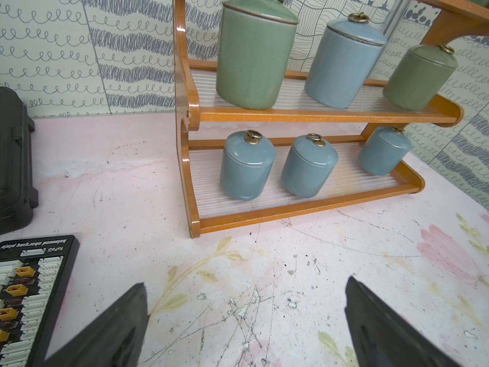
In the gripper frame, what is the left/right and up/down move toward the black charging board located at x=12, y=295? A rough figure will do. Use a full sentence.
Aligning the claw with the black charging board located at x=12, y=295 in gripper coordinates takes 22 centimeters left and 9 centimeters down.
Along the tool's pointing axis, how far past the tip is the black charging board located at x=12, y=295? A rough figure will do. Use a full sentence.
Along where the gripper points, the separation between its tips and the black charging board located at x=12, y=295 is 6 centimeters.
